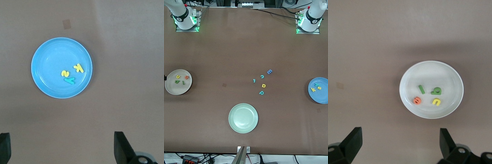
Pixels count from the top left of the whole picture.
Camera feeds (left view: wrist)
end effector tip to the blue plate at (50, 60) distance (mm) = 429
